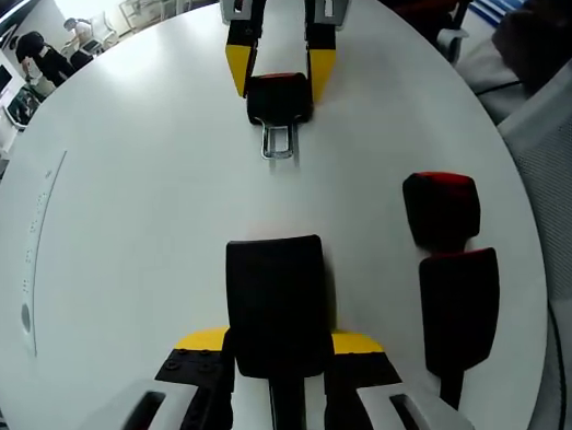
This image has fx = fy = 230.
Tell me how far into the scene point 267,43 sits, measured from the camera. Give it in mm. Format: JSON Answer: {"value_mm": 239}
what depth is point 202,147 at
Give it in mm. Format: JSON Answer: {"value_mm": 180}
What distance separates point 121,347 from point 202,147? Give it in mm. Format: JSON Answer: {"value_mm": 179}
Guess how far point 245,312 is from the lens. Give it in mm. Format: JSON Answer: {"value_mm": 102}
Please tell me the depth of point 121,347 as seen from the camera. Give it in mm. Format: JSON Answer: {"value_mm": 125}
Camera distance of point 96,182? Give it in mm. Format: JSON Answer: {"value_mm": 185}
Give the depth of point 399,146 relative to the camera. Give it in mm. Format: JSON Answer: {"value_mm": 165}
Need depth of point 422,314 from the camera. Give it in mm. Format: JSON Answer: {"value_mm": 120}
